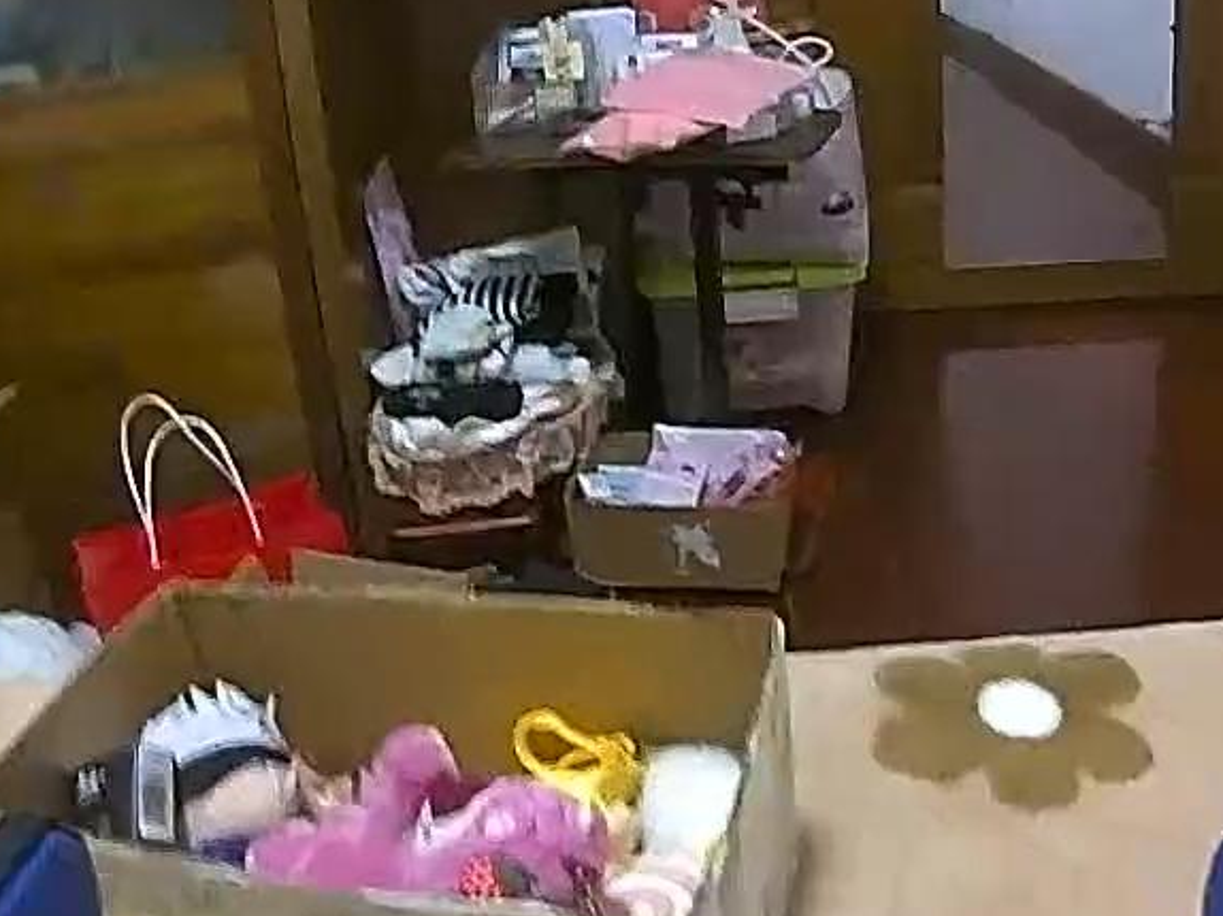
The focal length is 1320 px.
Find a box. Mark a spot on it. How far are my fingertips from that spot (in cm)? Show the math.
Where the fingertips would meet: at (664, 811), depth ≈ 12.9 cm
Box: at (629, 546), depth ≈ 141.4 cm
Ahead = object depth - fingertip depth = 141.4 - 12.9 = 128.5 cm
Right of the fingertips ≈ -2.7 cm
Down from the fingertips ≈ 6.8 cm
Distance = √(ahead² + right² + down²) = √(128.5² + (-2.7)² + 6.8²) = 128.7 cm
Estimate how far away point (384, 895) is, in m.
0.325
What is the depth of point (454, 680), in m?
0.471
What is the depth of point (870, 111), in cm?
198.7
